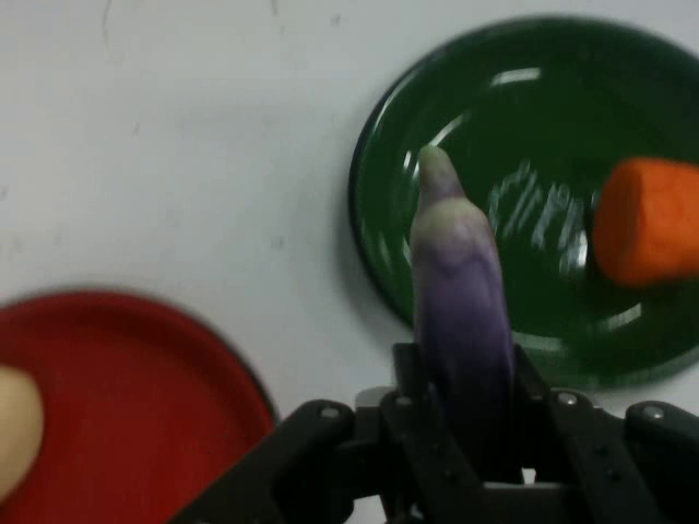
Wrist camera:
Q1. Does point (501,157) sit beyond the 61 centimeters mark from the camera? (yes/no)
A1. No

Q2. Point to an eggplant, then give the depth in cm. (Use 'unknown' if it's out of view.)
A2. (464,317), 14.7 centimeters

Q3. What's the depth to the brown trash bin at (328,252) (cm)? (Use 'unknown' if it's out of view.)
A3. unknown

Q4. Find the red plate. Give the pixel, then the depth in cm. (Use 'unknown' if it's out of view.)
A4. (143,405), 35.3 centimeters

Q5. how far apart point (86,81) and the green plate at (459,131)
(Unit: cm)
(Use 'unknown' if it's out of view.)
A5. 24.4 centimeters

